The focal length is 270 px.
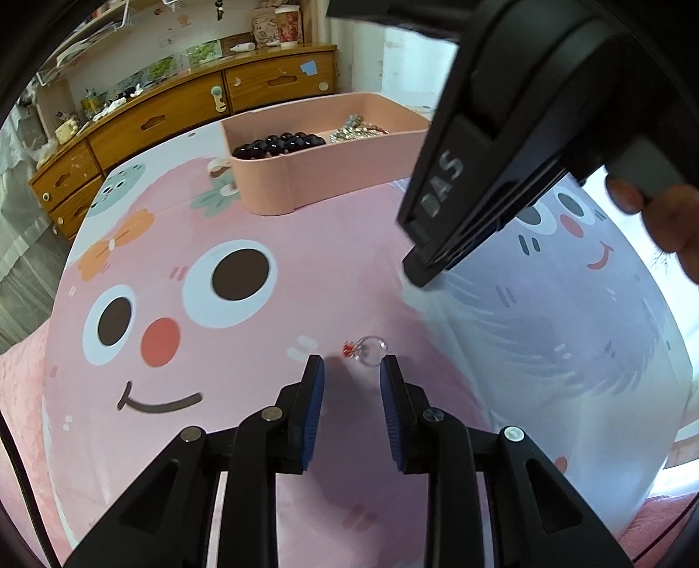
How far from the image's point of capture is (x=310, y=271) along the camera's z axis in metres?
0.166

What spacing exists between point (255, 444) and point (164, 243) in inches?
7.72

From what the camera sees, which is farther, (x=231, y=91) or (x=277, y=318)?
(x=231, y=91)

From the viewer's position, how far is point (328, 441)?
0.114m

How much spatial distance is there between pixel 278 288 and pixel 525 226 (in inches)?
8.19

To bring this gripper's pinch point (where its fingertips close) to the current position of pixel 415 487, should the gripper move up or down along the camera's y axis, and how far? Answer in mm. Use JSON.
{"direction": "down", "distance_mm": 55}

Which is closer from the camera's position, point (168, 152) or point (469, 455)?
point (469, 455)

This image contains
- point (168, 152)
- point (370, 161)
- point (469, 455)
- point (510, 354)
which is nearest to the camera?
point (469, 455)

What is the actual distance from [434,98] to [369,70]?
0.245m

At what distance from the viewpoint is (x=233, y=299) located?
0.155 meters

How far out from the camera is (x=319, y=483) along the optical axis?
103 millimetres

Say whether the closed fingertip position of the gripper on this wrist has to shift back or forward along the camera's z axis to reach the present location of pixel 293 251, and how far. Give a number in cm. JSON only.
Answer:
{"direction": "forward", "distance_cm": 4.4}

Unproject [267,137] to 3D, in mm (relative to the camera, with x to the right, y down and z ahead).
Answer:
(-86, -170, 243)

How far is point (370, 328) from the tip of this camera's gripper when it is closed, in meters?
0.026

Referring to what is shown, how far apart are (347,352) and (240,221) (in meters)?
0.133

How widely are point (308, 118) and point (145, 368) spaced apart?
28.4 cm

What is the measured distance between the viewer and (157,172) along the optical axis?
256 millimetres

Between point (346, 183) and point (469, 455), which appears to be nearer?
point (469, 455)

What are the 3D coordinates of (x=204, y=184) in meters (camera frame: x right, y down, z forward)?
(-0.144, -0.113, 0.227)

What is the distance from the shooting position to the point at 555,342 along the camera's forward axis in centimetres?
13.7

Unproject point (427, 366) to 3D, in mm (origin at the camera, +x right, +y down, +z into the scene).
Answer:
(42, 37, 133)

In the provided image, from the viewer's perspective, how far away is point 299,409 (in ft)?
0.266

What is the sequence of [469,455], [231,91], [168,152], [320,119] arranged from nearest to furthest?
[469,455] < [320,119] < [168,152] < [231,91]

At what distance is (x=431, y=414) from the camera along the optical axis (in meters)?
0.076

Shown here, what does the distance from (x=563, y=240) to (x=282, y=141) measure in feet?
0.877

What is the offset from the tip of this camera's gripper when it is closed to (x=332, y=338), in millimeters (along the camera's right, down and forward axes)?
(-8, -12, 12)

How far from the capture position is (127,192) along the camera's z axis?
0.240 m
